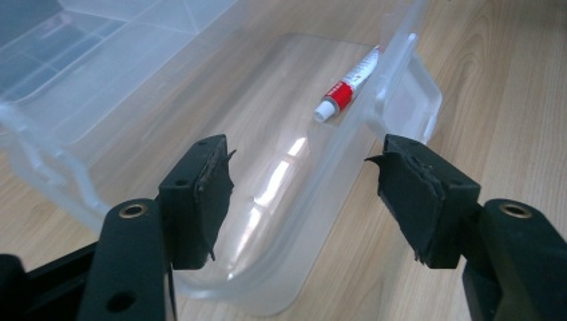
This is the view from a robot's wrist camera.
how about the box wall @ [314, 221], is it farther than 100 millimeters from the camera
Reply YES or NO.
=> YES.
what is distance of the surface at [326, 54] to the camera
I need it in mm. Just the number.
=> 344
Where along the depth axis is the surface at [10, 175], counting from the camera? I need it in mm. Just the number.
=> 310
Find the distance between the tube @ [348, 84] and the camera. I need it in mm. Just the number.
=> 277
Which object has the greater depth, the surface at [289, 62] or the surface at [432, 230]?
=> surface at [289, 62]
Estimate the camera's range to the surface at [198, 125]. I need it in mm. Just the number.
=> 305
